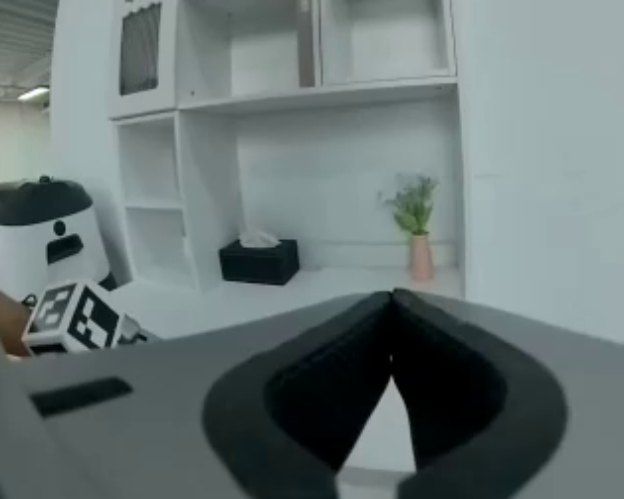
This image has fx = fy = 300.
the spot at pixel 573,214 distance to camera	65 centimeters.
the spot at pixel 409,58 z distance from camera	66 centimeters.
the spot at pixel 539,193 range from camera	67 centimeters.
the spot at pixel 617,92 depth	47 centimeters.
